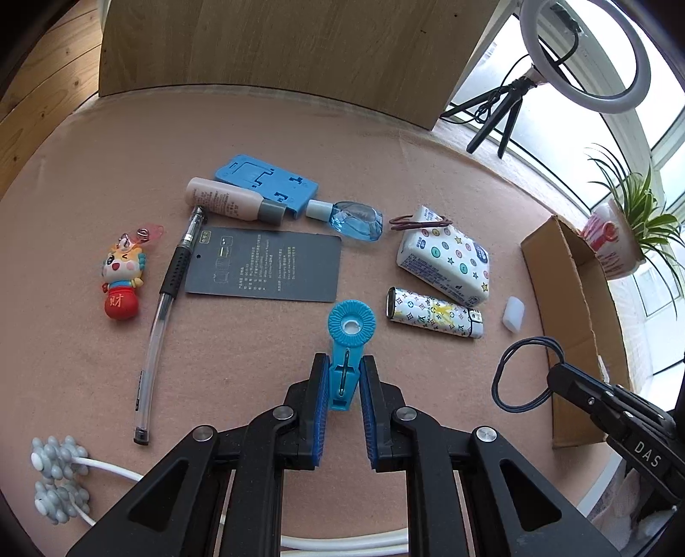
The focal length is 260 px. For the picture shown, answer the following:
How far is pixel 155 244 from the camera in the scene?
0.137 metres

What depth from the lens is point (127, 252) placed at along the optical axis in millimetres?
113

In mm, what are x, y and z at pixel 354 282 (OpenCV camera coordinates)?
(6, -7, 174)

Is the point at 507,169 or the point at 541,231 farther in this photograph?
the point at 507,169

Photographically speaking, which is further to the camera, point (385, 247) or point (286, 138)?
point (286, 138)

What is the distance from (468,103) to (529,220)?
0.801 ft

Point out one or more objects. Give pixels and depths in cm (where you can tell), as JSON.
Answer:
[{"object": "dark card", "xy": [265, 265], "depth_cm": 15.7}, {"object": "blue stand", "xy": [265, 180], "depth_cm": 18.0}, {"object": "pen", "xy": [165, 308], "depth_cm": 12.1}, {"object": "blue plastic clip", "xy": [348, 342], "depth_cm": 11.6}, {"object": "brown hair tie", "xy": [419, 222]}, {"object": "wooden board", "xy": [278, 43]}]

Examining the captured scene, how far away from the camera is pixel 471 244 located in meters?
0.193

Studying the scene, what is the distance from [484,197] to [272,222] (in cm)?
28.3

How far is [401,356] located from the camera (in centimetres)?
16.2

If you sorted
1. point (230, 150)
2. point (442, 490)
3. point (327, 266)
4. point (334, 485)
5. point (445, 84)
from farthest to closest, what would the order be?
point (445, 84) > point (230, 150) > point (327, 266) > point (334, 485) > point (442, 490)

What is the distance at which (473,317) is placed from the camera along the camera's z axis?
0.183 metres

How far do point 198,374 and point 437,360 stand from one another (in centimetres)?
14.9

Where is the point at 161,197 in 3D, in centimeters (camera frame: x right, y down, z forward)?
(-13.5, -7.0, 15.2)

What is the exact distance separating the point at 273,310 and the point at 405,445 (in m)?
0.105

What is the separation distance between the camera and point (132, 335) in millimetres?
111

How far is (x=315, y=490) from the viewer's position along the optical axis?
111 millimetres

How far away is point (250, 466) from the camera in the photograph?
0.054 metres
